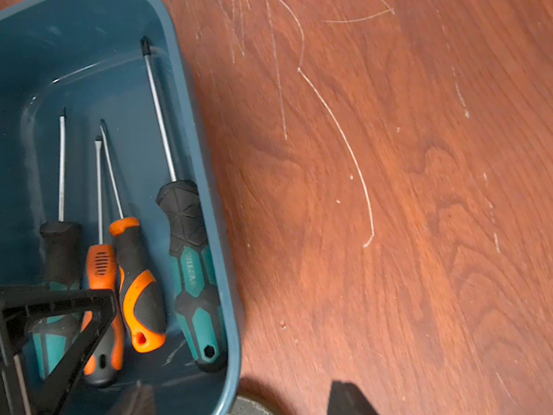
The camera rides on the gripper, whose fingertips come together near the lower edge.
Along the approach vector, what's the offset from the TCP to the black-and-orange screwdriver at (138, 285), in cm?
Approximately 12.6cm.
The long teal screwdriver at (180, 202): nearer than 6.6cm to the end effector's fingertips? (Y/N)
N
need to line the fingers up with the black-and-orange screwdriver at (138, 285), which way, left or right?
For the black-and-orange screwdriver at (138, 285), it's left.
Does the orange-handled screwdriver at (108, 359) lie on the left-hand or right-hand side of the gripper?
Left for the orange-handled screwdriver at (108, 359).
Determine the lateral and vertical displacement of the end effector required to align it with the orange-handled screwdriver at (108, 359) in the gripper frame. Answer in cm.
The in-plane displacement from the gripper axis to the orange-handled screwdriver at (108, 359) amounts to 9.0cm to the left and 10.8cm down.
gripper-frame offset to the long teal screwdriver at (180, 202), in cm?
Using the gripper's own axes, the move from the fingertips to the long teal screwdriver at (180, 202) is 4.4cm to the left, 2.2cm down and 14.5cm forward.
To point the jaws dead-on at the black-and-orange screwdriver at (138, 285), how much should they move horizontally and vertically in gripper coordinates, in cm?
Move the gripper 7.0cm to the left and 6.6cm down.
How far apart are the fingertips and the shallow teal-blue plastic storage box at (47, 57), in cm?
I'd put it at 26.3cm.
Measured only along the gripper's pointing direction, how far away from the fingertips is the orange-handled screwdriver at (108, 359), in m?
I'd say 0.109m.
